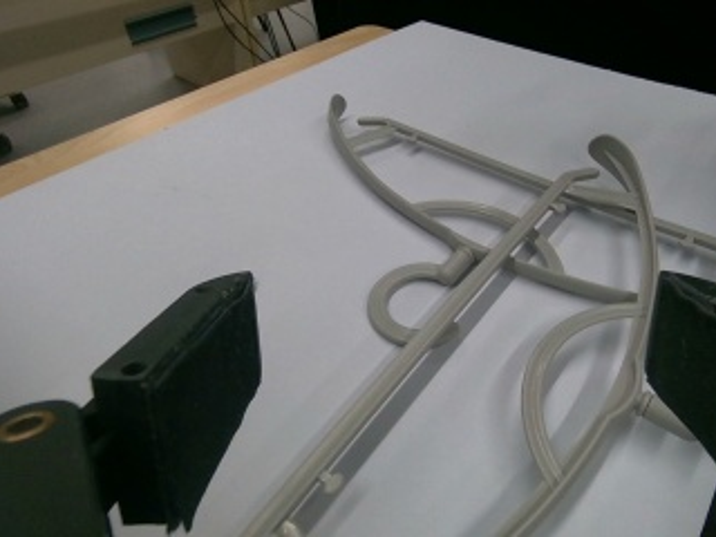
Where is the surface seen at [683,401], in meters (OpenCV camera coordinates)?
(0.057, 0.023, 0.080)

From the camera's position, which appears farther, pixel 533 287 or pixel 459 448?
pixel 533 287

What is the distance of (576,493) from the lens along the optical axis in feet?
0.678

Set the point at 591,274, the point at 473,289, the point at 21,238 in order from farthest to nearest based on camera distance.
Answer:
1. the point at 21,238
2. the point at 591,274
3. the point at 473,289

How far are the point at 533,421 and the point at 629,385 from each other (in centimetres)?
5.7

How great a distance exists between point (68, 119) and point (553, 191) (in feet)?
6.336

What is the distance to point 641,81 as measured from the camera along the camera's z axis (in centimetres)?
50.6

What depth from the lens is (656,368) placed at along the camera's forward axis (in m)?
0.087

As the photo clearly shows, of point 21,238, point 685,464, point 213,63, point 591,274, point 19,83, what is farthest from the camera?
point 213,63

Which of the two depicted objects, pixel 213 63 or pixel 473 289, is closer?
pixel 473 289

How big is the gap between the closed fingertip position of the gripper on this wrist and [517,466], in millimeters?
147

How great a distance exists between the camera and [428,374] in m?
0.259

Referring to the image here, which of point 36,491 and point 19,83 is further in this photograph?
point 19,83

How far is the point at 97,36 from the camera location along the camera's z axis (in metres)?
1.326

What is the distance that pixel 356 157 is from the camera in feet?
1.316

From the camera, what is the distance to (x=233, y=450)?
23.5 cm

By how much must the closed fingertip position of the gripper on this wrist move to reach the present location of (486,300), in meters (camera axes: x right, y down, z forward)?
(0.059, 0.014, 0.182)

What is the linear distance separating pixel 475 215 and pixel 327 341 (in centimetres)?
14.8

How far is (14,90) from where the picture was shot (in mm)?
1251

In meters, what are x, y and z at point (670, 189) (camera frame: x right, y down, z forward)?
(0.247, -0.063, 0.362)

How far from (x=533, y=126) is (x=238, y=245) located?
0.293 m

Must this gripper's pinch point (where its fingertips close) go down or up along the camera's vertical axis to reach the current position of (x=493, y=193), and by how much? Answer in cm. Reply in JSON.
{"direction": "up", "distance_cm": 6.5}

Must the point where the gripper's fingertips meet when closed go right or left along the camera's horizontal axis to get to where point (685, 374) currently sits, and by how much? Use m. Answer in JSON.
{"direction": "right", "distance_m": 0.036}

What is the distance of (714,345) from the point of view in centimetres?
7.1

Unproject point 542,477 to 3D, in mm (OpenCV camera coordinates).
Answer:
(81, 92, 206)

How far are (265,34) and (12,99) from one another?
3.202ft

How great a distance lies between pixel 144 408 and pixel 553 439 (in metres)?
0.212
